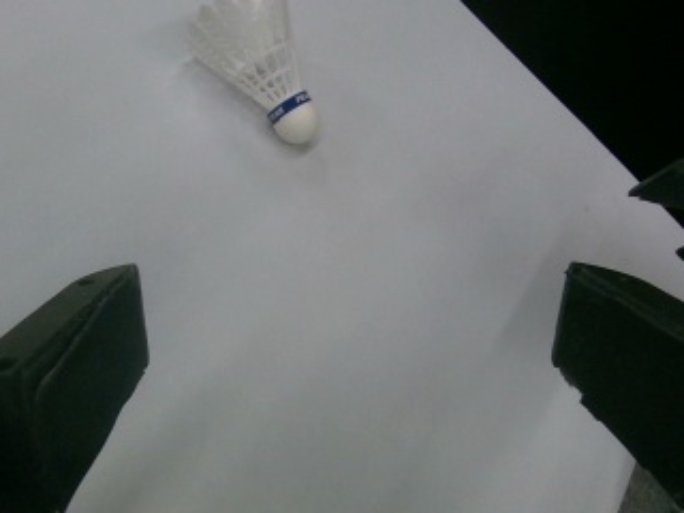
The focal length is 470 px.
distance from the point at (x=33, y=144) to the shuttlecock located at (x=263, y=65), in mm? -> approximately 118mm
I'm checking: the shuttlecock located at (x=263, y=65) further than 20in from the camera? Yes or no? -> no
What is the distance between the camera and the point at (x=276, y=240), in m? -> approximately 0.236m
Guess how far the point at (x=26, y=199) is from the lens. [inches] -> approximately 7.4in
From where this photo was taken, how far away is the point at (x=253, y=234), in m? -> approximately 0.231m
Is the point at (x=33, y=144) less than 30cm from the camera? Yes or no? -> yes
